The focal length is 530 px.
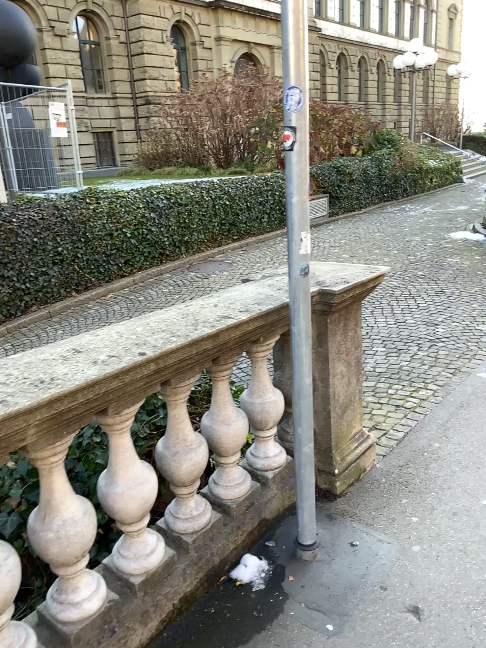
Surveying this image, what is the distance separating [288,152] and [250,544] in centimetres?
157

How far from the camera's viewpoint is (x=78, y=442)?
84.8 inches

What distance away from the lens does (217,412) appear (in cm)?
212

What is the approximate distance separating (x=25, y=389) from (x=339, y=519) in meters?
1.66

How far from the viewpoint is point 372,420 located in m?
3.38

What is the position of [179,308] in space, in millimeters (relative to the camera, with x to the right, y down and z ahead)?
(-224, -29, 1930)

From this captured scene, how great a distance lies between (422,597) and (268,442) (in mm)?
861

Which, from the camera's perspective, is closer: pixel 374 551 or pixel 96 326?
pixel 96 326

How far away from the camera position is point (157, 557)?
6.09 feet

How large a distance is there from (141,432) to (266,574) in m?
0.75

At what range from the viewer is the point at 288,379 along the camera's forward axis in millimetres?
2543

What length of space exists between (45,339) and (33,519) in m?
0.52

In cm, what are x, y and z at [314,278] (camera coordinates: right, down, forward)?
(32, -17, 241)

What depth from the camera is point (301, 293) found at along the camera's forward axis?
2012mm

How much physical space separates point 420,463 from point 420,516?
1.53 feet

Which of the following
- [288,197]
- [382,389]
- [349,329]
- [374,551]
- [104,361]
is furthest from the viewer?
[382,389]

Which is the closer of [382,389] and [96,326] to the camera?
[96,326]

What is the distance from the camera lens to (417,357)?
14.5ft

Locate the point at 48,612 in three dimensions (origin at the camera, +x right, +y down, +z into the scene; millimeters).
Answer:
(-589, 898, 1625)

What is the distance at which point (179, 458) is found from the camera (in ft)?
6.44

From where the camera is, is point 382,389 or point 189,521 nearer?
point 189,521

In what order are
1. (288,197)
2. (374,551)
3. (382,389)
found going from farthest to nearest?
(382,389) → (374,551) → (288,197)

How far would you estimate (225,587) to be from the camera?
6.73 ft
